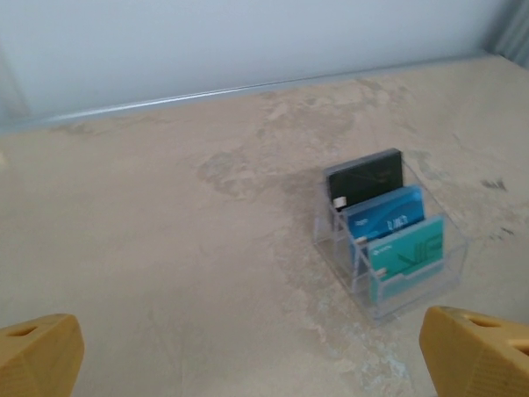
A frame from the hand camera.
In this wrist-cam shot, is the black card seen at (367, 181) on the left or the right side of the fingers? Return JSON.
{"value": "right"}
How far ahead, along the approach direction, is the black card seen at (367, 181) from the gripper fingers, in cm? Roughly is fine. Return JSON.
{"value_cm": 22}
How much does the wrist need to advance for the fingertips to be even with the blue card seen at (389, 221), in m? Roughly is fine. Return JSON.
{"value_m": 0.20}
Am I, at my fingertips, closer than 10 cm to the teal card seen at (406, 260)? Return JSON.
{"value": false}
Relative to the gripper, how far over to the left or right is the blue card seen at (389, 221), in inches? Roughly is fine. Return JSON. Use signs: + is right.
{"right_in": 5}
